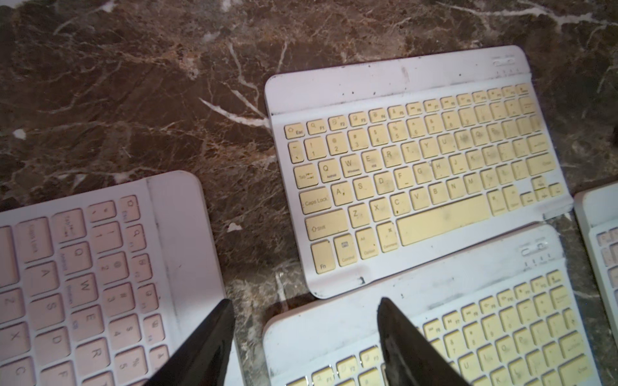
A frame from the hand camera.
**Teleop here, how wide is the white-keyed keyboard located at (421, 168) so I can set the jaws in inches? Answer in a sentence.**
The white-keyed keyboard located at (421, 168) is roughly 5.9 inches across.

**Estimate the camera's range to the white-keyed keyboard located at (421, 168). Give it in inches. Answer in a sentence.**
From the lens, the white-keyed keyboard located at (421, 168) is about 6.7 inches away.

